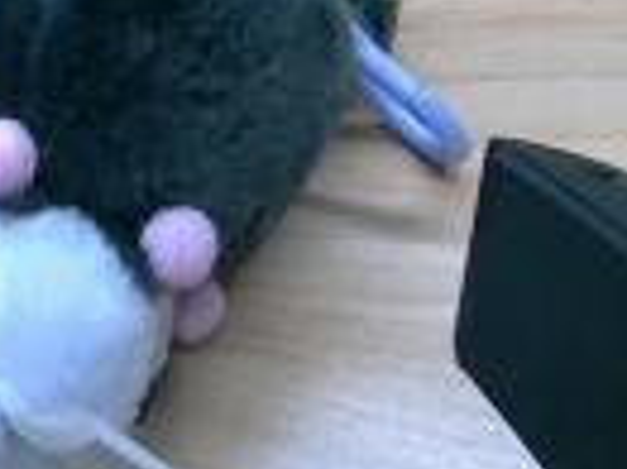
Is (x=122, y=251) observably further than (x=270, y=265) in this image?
No

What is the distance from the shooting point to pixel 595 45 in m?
0.22

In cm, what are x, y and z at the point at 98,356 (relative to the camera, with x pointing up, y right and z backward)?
(-1.5, -2.6, -12.5)

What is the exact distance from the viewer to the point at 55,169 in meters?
0.13

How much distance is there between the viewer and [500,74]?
210 mm

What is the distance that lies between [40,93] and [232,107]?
2.4 cm

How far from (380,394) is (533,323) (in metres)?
0.07

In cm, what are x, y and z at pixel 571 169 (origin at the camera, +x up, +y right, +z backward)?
(0.6, 2.2, -10.2)

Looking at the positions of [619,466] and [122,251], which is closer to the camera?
[619,466]

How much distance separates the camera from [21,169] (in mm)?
126

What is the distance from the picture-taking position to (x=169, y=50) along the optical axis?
0.13m

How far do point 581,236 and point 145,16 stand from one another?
0.191 feet

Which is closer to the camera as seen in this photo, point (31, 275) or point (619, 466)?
point (619, 466)

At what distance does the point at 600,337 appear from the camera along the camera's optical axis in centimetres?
9.3

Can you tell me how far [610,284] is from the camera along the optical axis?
0.09 m

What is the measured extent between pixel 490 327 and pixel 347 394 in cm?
6.2

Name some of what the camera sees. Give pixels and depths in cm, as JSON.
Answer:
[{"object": "keychain", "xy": [102, 169], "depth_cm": 13.0}]

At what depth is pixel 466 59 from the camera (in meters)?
0.21
